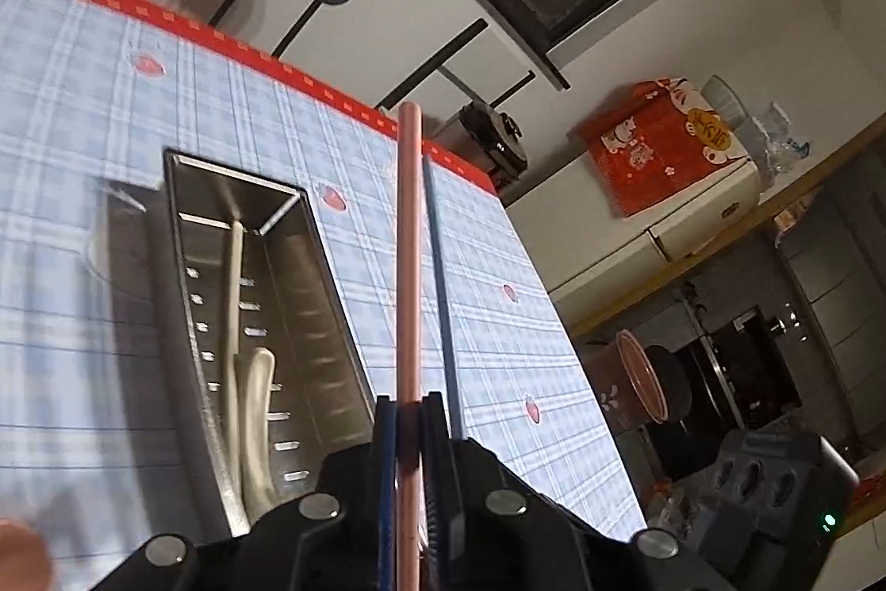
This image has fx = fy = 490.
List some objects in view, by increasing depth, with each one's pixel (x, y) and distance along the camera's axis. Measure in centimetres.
beige spoon: [259, 493]; 19.5 cm
pink bucket: [630, 393]; 102.2 cm
red plastic bag: [665, 139]; 162.7 cm
white cabinet: [638, 260]; 177.0 cm
white cabinet: [568, 224]; 187.2 cm

